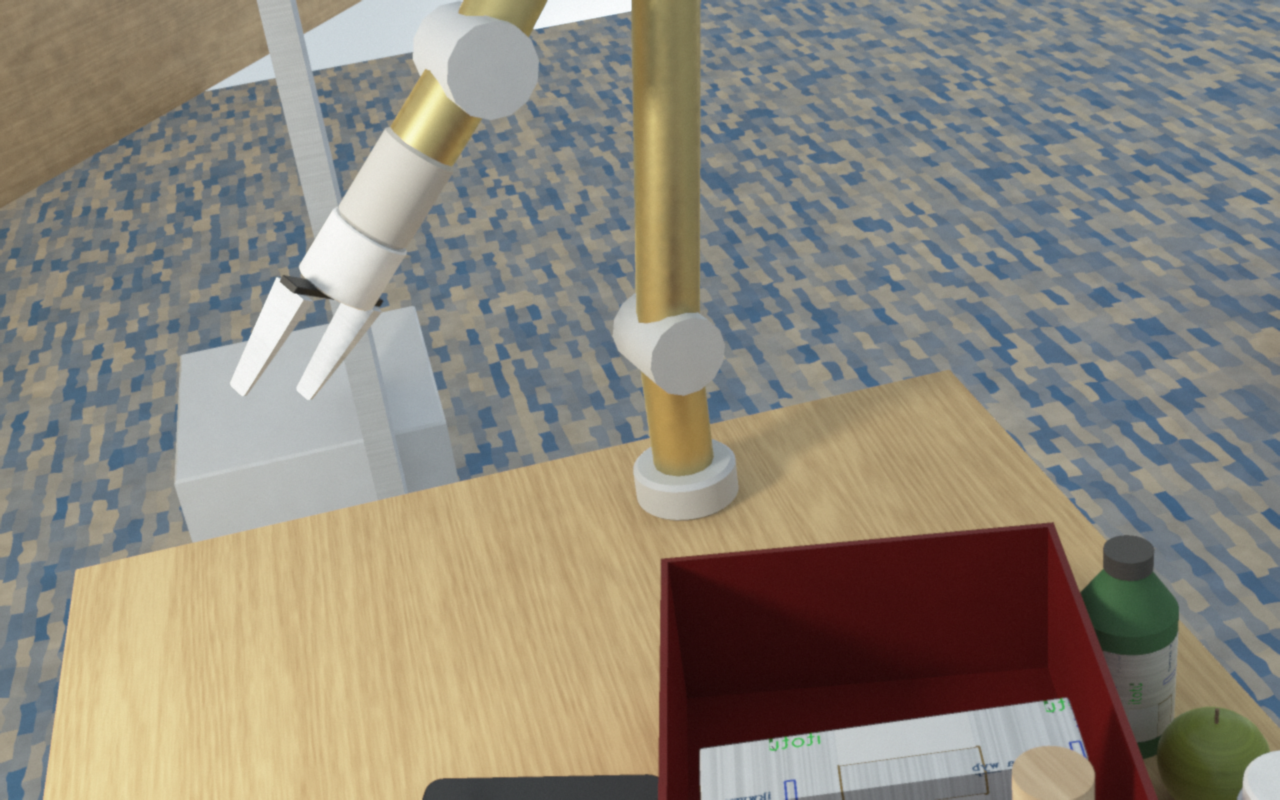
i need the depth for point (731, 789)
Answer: 0.87 meters or so.
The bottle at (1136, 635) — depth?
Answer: Around 0.97 meters.
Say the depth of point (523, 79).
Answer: About 1.08 meters from the camera.
